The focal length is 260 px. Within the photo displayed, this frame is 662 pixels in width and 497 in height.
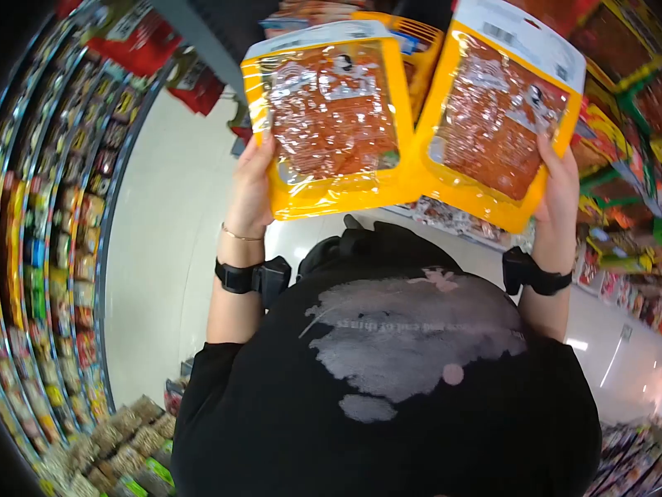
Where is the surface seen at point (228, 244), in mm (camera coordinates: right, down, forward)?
(-123, -5, 287)

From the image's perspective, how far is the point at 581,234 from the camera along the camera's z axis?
0.997 meters

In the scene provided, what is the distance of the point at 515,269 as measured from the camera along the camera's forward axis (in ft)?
0.889

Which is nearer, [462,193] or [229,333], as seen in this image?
[462,193]

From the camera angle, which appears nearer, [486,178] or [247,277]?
[486,178]

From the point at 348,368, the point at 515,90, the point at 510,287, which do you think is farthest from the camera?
the point at 510,287

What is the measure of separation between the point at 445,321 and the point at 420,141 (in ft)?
0.623

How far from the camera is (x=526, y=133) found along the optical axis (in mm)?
202

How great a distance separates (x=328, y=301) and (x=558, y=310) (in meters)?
0.322

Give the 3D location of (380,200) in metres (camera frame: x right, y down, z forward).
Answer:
(0.055, -0.055, 0.282)

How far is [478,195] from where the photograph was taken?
26.1cm

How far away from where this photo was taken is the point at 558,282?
9.00 inches

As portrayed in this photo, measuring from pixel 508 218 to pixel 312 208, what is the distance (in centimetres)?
24.3

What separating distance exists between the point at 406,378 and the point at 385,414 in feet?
0.097

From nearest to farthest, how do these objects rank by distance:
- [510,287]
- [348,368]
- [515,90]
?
1. [348,368]
2. [515,90]
3. [510,287]

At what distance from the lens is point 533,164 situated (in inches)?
8.48

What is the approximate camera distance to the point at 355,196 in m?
0.282

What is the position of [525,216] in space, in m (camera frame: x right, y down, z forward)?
(0.245, -0.043, 0.251)

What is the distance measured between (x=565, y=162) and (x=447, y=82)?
0.167m

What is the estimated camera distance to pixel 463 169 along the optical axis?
250mm

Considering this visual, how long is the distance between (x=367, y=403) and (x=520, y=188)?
286mm

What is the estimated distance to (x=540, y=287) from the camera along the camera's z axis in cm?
24.4

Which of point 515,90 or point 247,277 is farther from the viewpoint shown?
point 247,277
